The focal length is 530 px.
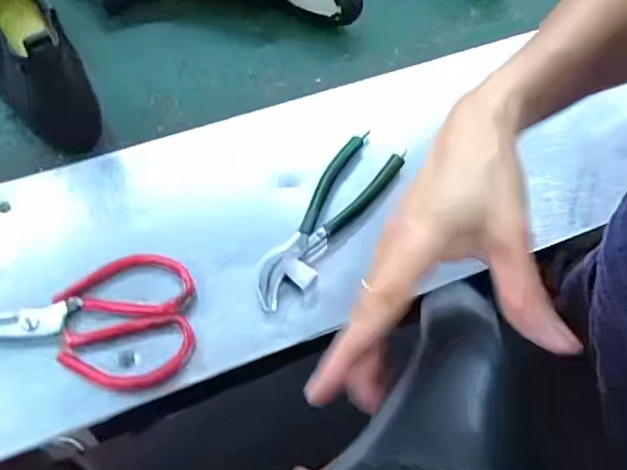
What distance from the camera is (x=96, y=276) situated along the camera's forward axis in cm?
43.9

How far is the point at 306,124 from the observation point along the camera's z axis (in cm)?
51.4

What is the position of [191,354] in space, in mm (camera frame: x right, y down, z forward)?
(-94, 92, 416)

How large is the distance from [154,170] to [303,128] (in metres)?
0.15

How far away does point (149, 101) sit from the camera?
0.56m

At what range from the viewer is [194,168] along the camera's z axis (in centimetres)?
49.5

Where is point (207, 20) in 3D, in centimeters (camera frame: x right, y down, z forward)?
(-12.3, -25.2, 61.3)

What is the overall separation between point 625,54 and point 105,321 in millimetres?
414

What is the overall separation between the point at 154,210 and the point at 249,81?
0.631 feet

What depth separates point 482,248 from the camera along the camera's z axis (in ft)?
0.82

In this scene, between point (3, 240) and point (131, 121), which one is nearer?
point (3, 240)

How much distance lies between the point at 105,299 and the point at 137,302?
0.03m

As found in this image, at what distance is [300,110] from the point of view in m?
0.52

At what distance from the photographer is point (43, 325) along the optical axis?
1.375 feet

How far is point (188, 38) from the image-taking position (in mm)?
605

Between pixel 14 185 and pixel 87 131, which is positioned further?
pixel 87 131

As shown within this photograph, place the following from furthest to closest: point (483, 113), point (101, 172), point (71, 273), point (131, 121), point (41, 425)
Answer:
point (131, 121) > point (101, 172) > point (71, 273) > point (41, 425) > point (483, 113)

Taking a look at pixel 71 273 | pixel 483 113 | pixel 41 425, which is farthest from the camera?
pixel 71 273

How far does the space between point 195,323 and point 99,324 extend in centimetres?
7.5

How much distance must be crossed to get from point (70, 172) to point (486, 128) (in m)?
0.38

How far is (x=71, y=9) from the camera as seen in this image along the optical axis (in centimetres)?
60.4

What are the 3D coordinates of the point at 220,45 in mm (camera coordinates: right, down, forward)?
(-106, -216, 597)

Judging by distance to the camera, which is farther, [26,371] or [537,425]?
[26,371]
